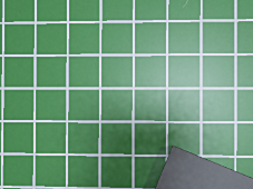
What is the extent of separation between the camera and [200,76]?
0.172m

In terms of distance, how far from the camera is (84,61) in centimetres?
18.1

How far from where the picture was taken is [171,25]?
0.176 meters

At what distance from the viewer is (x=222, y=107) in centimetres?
16.9

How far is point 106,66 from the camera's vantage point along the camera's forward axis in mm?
179
